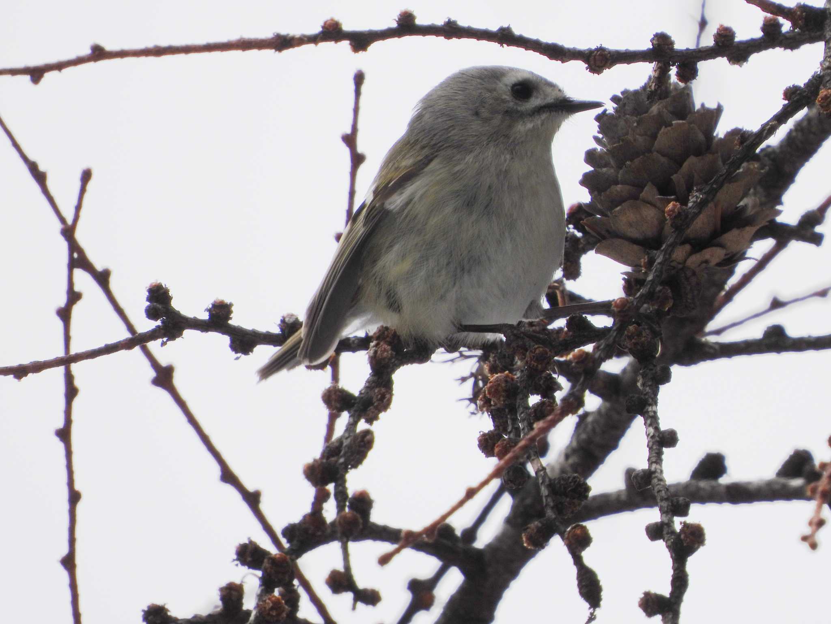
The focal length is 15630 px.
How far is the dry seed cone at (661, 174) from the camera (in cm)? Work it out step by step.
Edge pixels: (595, 118), (750, 243)
Physical span ≈ 3.0 cm
Apparent span = sqrt((750 - 595)^2 + (243 - 118)^2) = 199 px
Distance from the camera = focal length * physical span / apparent span = 15630 * 3.0 / 199 = 235.6 cm
